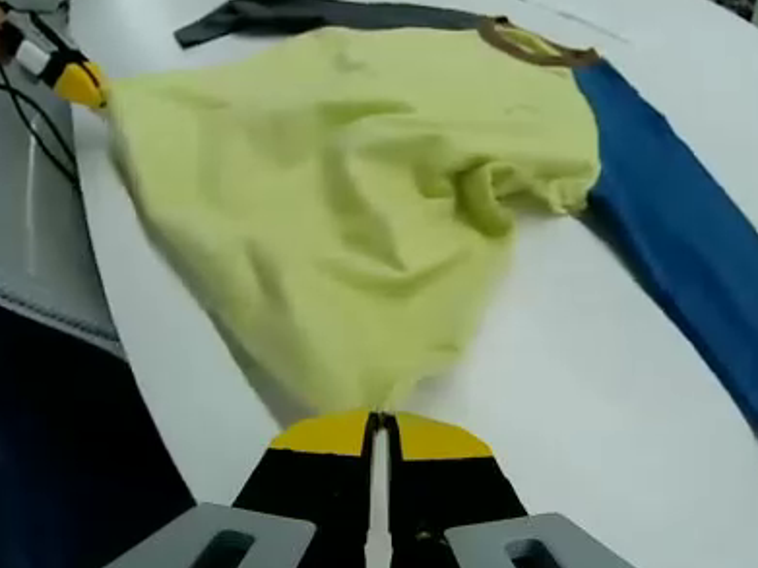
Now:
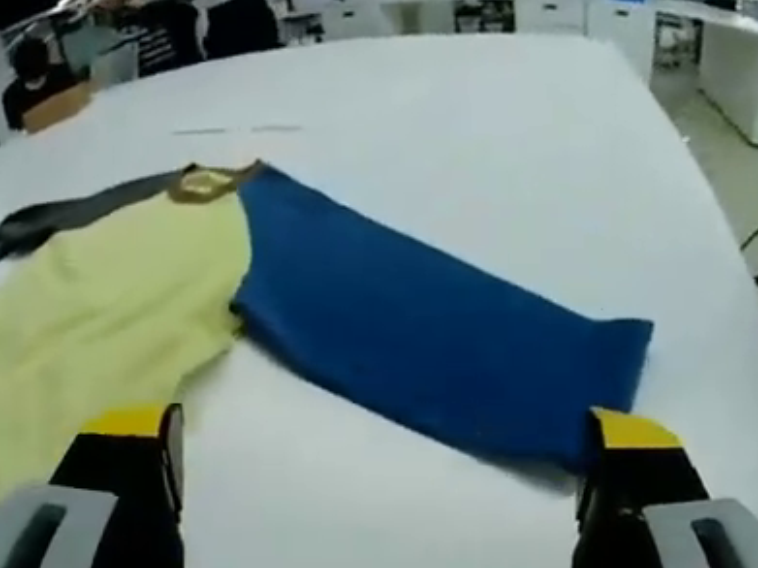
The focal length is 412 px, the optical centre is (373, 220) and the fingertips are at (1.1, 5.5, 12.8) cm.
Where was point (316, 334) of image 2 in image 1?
[669, 254]
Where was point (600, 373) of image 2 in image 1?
out of view
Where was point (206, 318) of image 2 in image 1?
[537, 181]
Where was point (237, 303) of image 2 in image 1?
[596, 192]
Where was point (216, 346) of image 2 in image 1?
[543, 210]
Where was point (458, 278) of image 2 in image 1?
out of view
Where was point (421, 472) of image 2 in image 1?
[716, 422]
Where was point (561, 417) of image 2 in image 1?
out of view
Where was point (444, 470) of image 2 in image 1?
[733, 429]
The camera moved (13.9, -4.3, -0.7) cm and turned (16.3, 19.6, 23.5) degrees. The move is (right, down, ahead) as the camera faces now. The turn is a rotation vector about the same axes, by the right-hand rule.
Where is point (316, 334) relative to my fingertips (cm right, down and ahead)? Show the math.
Match in image 1: (669, 254)
Lens distortion: too large to triangulate
Depth ≈ 24.0 cm
Right of the camera ≈ -3.4 cm
Down from the camera ≈ 6.9 cm
From the fingertips = (right, down, depth) - fingertips = (-3.4, 6.9, 24.0) - (1.1, 5.5, 12.8) = (-4.5, 1.4, 11.2) cm
Between the fingers? no
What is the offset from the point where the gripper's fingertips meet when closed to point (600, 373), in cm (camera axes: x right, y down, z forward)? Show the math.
Match in image 1: out of view, so can't triangulate
Depth ≈ 17.8 cm
Right of the camera ≈ 11.6 cm
Down from the camera ≈ 7.8 cm
From the fingertips = (right, down, depth) - fingertips = (11.6, 7.8, 17.8) - (1.1, 5.5, 12.8) = (10.5, 2.3, 5.0) cm
Between the fingers? no
